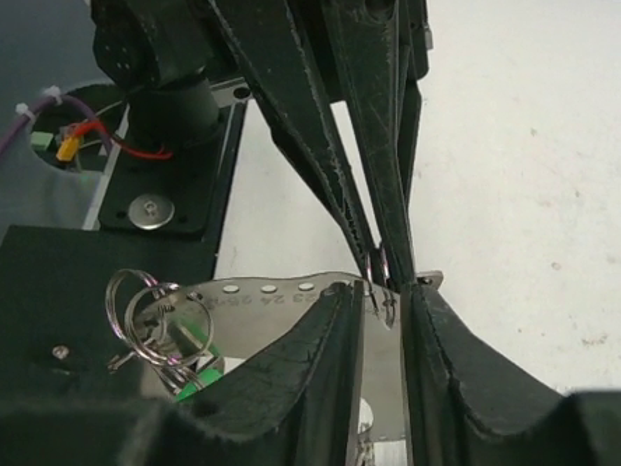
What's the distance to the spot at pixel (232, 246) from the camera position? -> 42.4 centimetres
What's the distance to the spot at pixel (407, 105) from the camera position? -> 20.4 centimetres
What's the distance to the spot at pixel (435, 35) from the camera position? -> 57.1 centimetres
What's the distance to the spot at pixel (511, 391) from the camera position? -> 7.9 centimetres
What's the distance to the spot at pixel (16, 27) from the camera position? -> 54.2 centimetres
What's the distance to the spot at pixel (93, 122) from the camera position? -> 46.6 centimetres
